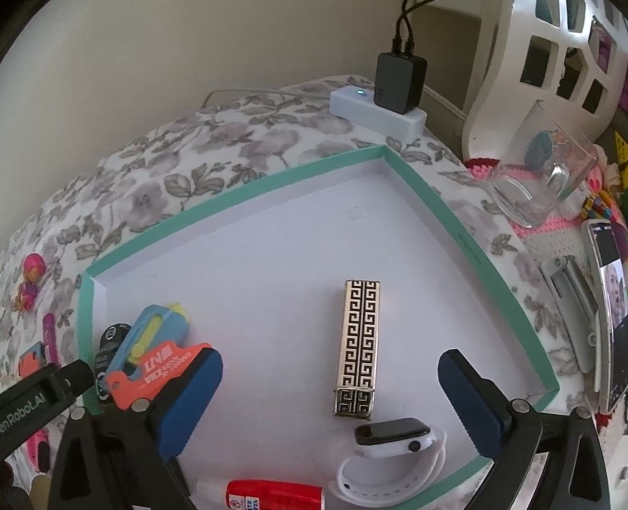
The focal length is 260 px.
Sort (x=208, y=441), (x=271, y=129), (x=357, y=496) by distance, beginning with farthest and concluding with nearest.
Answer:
1. (x=271, y=129)
2. (x=208, y=441)
3. (x=357, y=496)

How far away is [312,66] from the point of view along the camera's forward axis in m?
0.383

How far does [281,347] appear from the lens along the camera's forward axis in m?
0.153

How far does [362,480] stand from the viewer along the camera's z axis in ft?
0.345

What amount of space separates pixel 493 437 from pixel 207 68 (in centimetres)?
52.4

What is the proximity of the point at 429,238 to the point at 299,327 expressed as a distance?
0.388 ft

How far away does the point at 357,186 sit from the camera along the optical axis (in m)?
0.221

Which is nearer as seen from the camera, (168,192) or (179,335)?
(179,335)

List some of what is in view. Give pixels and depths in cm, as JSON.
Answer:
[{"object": "teal-rimmed box", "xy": [239, 195], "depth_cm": 19.4}]

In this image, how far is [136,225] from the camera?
230 millimetres

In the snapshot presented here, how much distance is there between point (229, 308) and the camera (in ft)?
0.556

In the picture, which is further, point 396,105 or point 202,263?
point 396,105

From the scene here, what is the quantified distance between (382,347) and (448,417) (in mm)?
63

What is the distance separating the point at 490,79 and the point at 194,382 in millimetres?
327

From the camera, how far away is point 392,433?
98 millimetres

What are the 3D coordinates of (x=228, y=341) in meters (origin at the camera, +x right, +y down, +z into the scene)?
(-0.056, 0.055, 0.157)

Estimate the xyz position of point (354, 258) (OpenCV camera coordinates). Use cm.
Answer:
(2.8, 0.2, 18.3)

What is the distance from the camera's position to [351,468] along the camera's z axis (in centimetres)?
11.0
